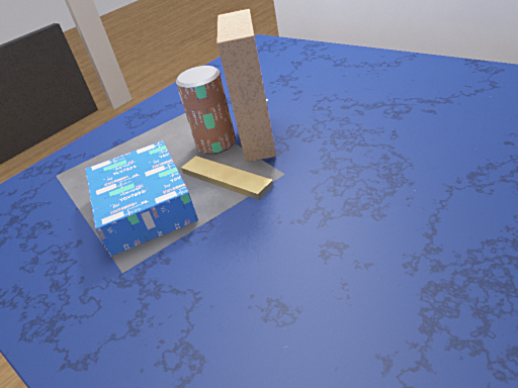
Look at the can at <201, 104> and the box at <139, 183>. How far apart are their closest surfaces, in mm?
Around 49 millimeters.
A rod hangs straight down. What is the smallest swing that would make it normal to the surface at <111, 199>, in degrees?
Around 0 degrees.
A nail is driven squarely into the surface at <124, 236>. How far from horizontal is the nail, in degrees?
Around 0 degrees.
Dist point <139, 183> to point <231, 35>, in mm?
Around 225 millimeters.
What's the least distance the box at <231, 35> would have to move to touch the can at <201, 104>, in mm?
Around 12 millimeters.
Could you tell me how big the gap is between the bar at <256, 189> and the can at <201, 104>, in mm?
Around 19 millimeters.
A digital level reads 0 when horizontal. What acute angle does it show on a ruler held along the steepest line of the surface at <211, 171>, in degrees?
Around 1 degree.
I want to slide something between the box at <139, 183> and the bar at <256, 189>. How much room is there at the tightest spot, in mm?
Around 10 millimeters.
